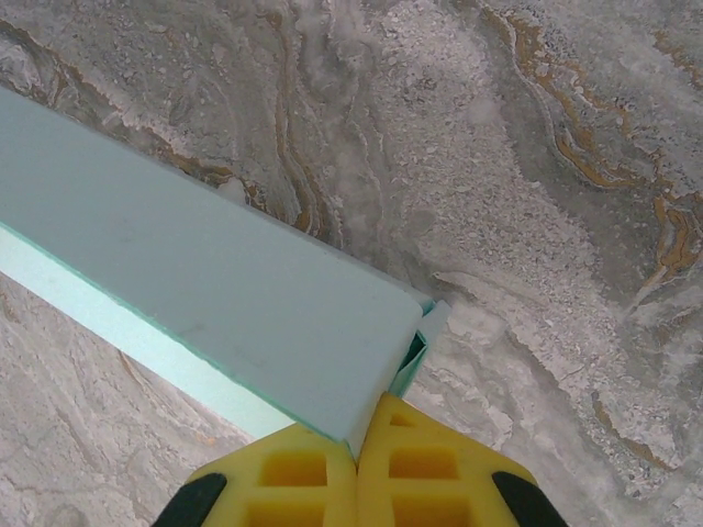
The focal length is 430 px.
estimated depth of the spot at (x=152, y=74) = 23.3 centimeters
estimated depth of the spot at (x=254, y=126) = 21.6 centimeters
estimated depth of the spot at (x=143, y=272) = 9.3 centimeters
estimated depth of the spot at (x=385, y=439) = 7.4 centimeters
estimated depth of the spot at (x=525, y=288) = 18.2 centimeters
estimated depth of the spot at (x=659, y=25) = 16.8 centimeters
